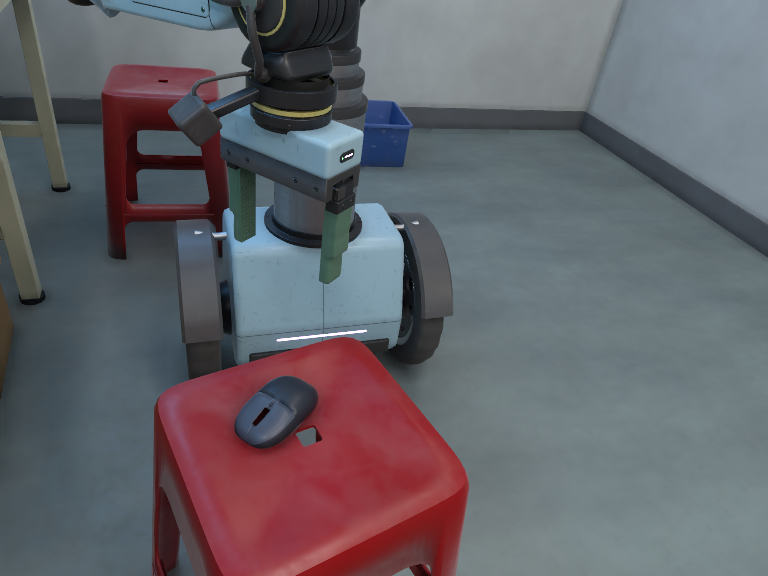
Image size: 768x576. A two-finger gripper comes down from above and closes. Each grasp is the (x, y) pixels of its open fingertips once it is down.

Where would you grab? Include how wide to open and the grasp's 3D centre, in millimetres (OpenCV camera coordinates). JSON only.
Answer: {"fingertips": [[247, 398], [306, 431]], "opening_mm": 83, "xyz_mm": [-120, 141, 641]}

